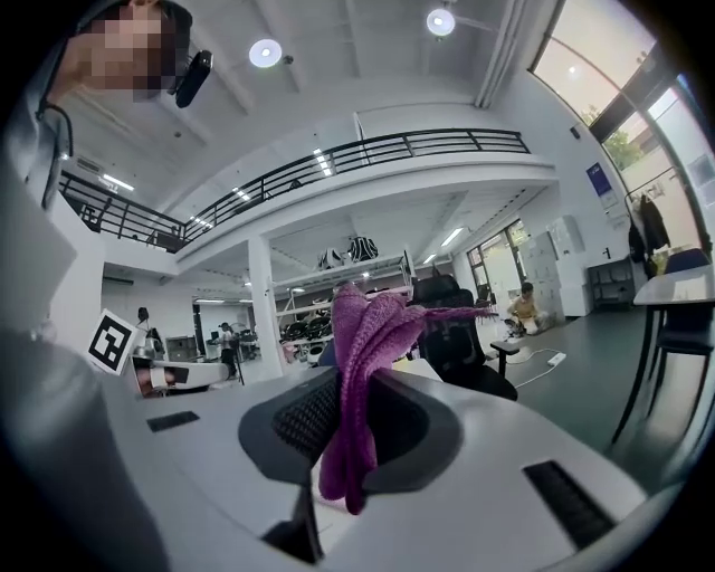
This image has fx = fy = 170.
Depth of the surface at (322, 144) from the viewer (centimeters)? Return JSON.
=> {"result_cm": 338.0}
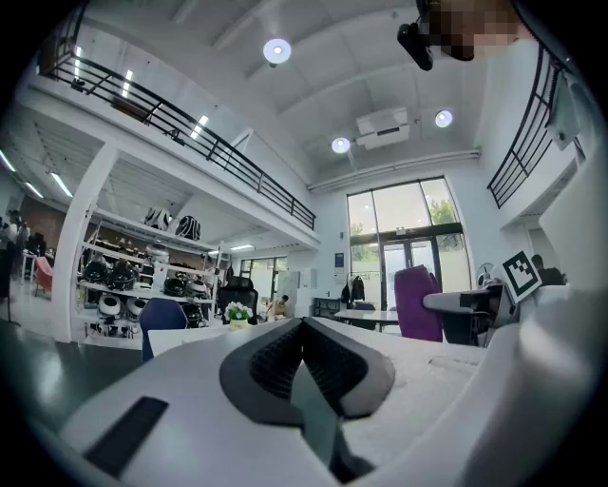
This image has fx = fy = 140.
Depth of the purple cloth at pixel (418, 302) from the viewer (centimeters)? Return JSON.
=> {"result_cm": 18.5}
